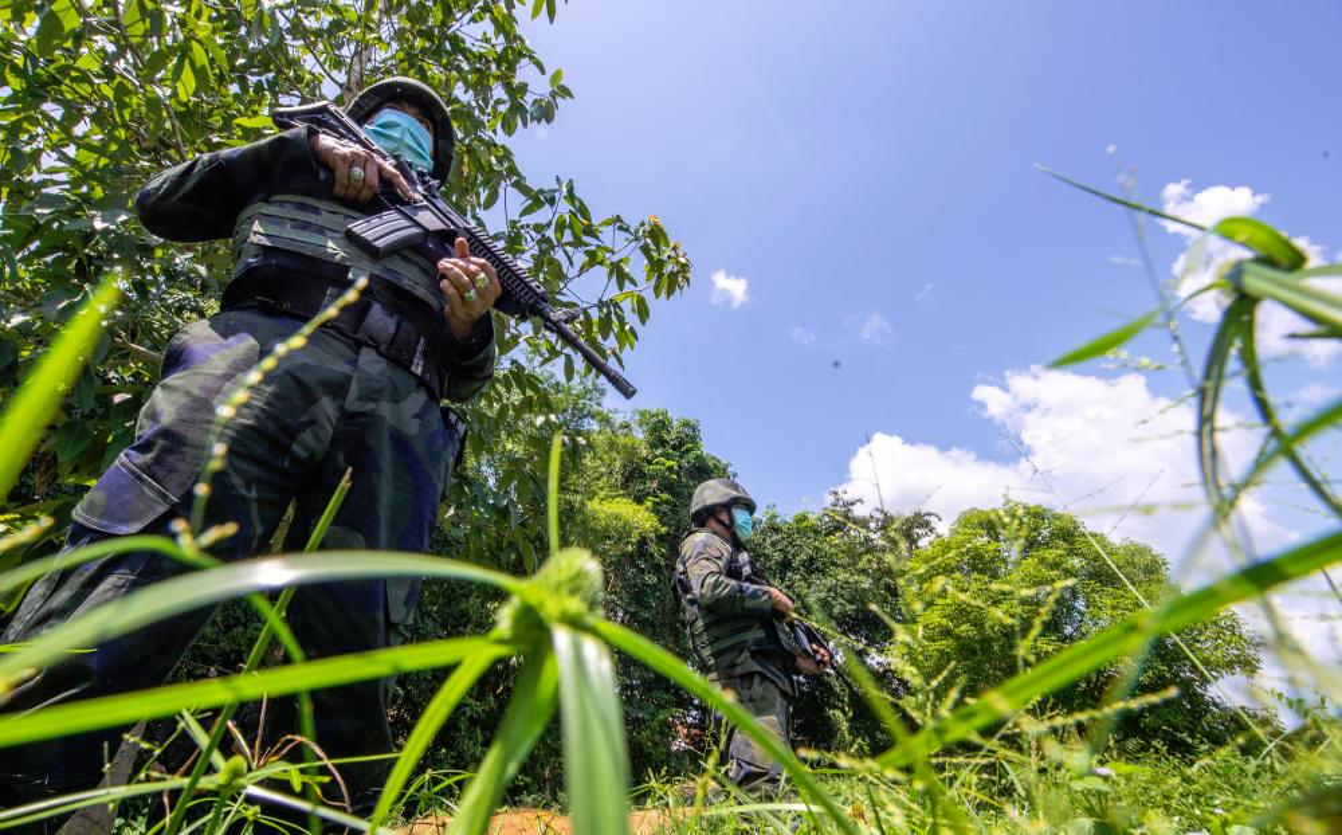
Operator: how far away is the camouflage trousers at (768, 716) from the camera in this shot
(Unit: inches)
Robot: About 186.4 inches from the camera.
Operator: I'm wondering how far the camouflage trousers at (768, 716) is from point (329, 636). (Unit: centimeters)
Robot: Looks like 338.6 centimeters.
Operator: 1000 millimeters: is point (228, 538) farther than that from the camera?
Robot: yes
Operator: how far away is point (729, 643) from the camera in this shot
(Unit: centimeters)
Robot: 490.8 centimeters.
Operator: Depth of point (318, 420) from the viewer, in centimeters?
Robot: I'd estimate 200.9 centimeters.
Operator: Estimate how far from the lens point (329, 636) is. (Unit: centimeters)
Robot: Estimated at 189.8 centimeters.
